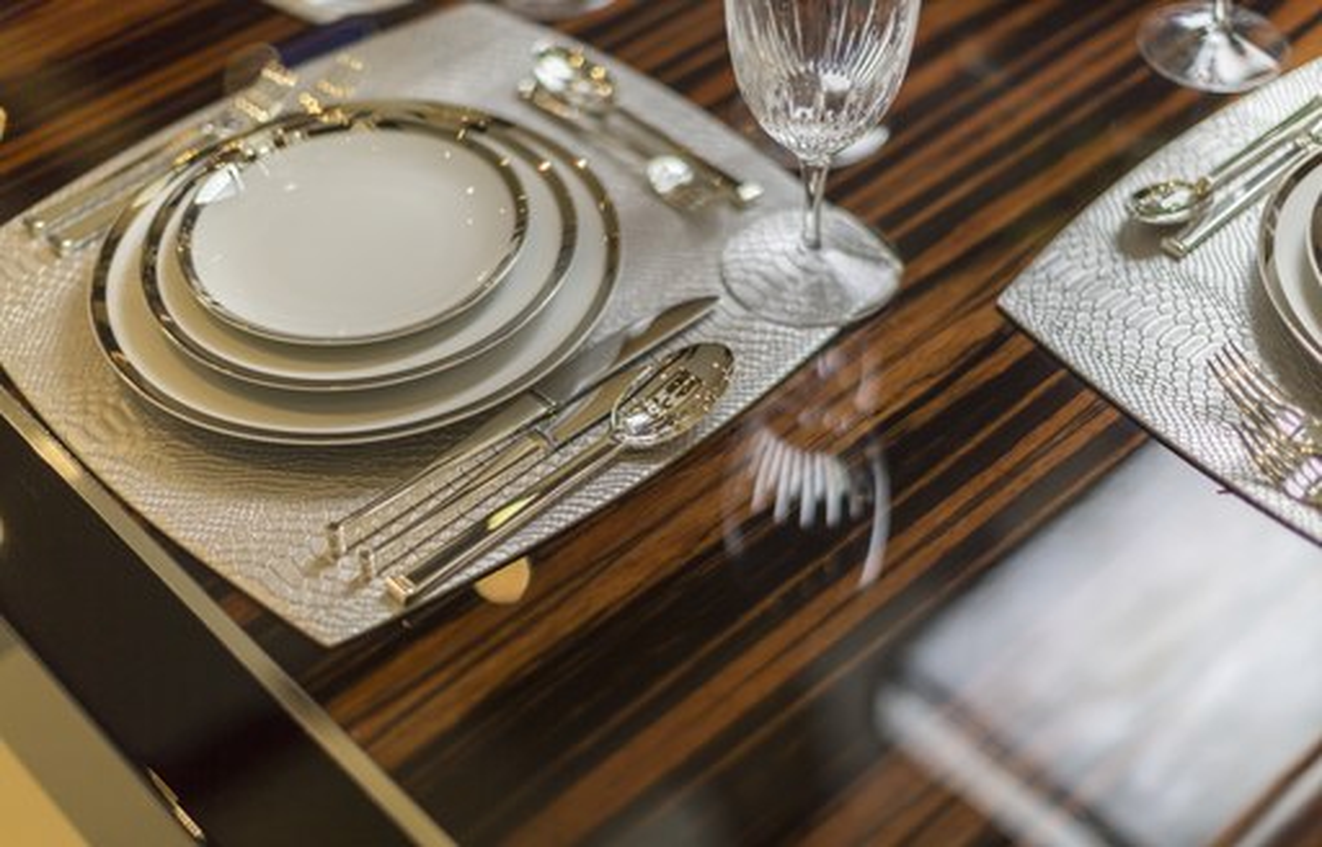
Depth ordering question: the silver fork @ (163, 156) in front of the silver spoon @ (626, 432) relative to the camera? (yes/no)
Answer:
no
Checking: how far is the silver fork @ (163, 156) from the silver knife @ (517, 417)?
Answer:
~333 millimetres
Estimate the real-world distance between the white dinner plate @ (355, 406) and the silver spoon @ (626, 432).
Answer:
~134 millimetres
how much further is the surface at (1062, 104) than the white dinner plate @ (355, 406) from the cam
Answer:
~206 millimetres
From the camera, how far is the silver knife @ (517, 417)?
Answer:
~1154 millimetres
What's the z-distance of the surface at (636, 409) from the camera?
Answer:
~1158 millimetres
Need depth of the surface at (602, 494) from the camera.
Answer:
~1131 millimetres
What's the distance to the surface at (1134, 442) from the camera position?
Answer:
~1143 millimetres
